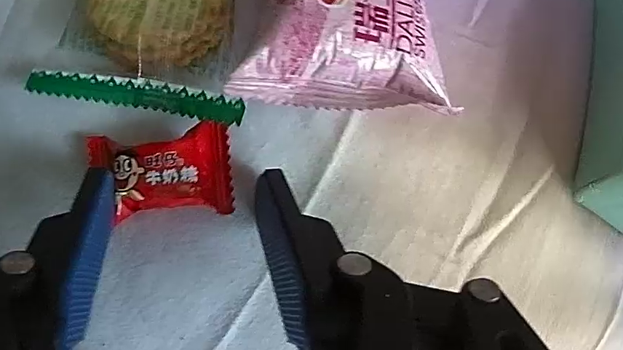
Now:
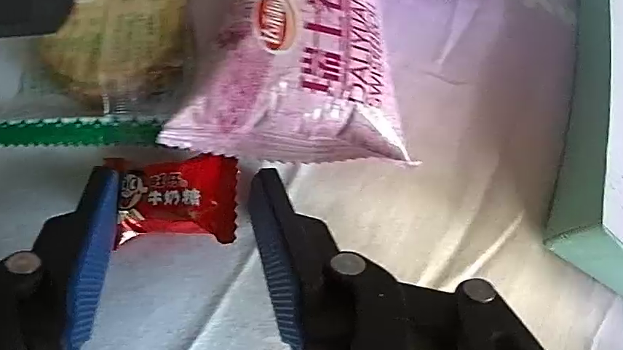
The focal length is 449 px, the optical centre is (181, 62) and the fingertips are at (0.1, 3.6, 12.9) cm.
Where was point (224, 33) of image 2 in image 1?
out of view
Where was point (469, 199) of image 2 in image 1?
[503, 153]
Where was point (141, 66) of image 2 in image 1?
[179, 36]
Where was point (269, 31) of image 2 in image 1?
out of view
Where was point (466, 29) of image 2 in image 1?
out of view
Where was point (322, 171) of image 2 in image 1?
[374, 119]
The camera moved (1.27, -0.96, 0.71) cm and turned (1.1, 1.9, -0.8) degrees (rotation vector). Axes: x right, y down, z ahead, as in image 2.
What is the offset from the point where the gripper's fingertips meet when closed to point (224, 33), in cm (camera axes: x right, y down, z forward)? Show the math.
In image 1: out of view, so can't triangulate
Depth ≈ 11.4 cm
Right of the camera = (x − centre x) × depth / focal length = (224 − 181) × 11.4 / 449 = 1.1 cm
Down from the camera = (y − centre y) × depth / focal length = (33 − 62) × 11.4 / 449 = -0.7 cm
Offset = (right, down, depth) − fingertips = (1.1, -0.7, 11.4) − (0.1, 3.6, 12.9) = (1.0, -4.3, -1.5) cm
Between the fingers? no
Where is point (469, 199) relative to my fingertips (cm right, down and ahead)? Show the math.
In image 1: (503, 153)
Lens distortion: too large to triangulate
Depth ≈ 11.7 cm
Right of the camera ≈ 9.2 cm
Down from the camera ≈ 4.4 cm
Offset = (right, down, depth) − fingertips = (9.2, 4.4, 11.7) − (0.1, 3.6, 12.9) = (9.1, 0.8, -1.2) cm
Between the fingers? no
